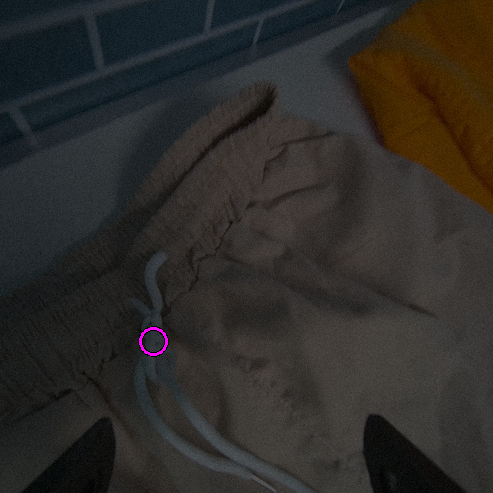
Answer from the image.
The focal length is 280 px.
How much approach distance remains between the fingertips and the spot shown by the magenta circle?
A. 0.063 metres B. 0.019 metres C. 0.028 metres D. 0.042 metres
A.
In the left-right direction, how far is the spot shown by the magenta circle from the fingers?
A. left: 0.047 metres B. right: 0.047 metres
A.
